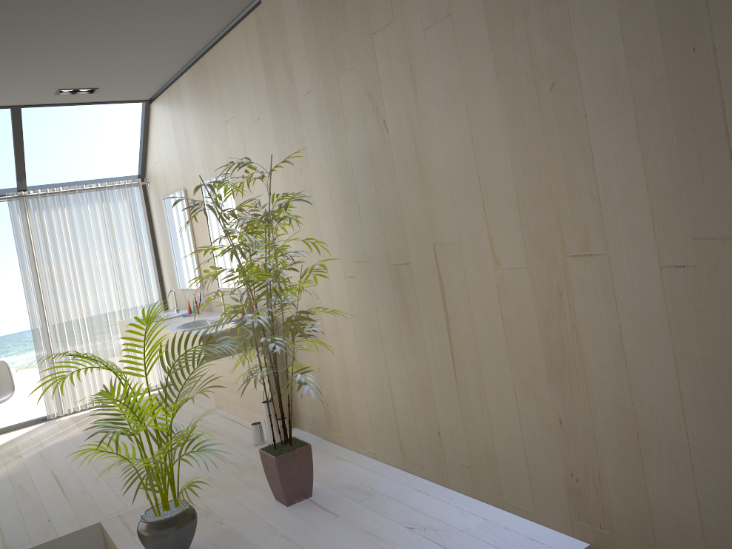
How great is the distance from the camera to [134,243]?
253 inches

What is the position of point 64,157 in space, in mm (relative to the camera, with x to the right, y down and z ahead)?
(-7110, -2752, 15334)

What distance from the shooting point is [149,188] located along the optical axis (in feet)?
21.4

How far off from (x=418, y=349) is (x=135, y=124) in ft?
47.6

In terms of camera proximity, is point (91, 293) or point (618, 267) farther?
point (91, 293)

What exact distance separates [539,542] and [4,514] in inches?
121

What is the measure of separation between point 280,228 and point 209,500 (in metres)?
1.65

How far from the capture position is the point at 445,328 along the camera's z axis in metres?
2.97

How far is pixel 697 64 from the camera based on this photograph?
180 cm

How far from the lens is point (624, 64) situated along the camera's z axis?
1.98m

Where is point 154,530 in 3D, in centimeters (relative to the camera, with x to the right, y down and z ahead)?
(-90, 109, 287)

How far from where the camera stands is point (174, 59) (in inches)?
190

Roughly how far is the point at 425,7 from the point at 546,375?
1.57 m

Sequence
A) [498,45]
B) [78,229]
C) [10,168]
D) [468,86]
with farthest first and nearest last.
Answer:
1. [10,168]
2. [78,229]
3. [468,86]
4. [498,45]

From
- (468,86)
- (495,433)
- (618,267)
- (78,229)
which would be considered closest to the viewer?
(618,267)

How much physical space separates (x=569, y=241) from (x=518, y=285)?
12.6 inches

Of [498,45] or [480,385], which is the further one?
[480,385]

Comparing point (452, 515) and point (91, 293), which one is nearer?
point (452, 515)

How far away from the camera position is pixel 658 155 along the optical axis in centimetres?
195

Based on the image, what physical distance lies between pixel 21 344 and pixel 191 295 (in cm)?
1112

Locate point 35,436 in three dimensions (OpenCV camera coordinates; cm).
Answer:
(-277, 136, 559)

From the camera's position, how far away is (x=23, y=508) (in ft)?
12.9

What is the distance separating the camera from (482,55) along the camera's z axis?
246 cm
